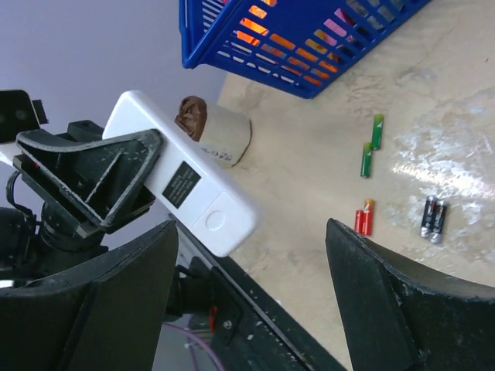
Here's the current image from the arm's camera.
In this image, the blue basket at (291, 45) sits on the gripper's right.
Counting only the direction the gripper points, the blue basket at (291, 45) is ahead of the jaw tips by 0.30 m.
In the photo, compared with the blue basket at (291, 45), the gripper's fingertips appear lower.
